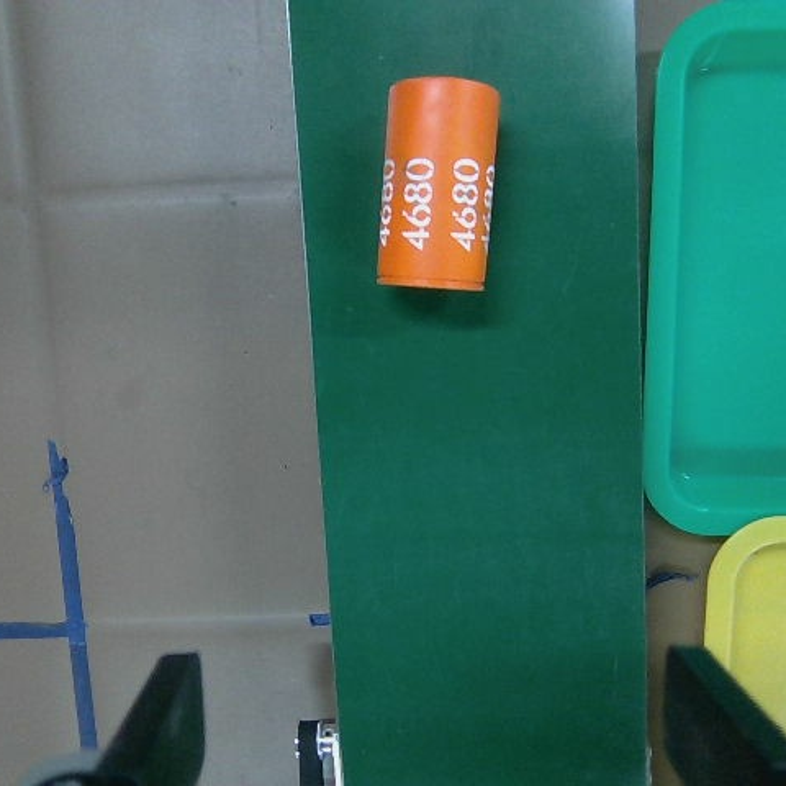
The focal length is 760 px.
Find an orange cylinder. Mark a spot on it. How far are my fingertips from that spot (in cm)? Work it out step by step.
Where the fingertips would meet: pixel (431, 672), depth: about 16.0 cm
Orange cylinder: pixel (441, 140), depth: about 30.0 cm
Forward = object depth - fingertip depth = 30.0 - 16.0 = 14.0 cm
Right of the fingertips: about 1.4 cm
Down from the fingertips: about -15.8 cm
Straight-line distance = sqrt(forward^2 + right^2 + down^2) = sqrt(14.0^2 + 1.4^2 + (-15.8)^2) = 21.2 cm
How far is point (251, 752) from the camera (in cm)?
44.7
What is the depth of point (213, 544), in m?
0.432
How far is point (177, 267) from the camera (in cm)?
41.3
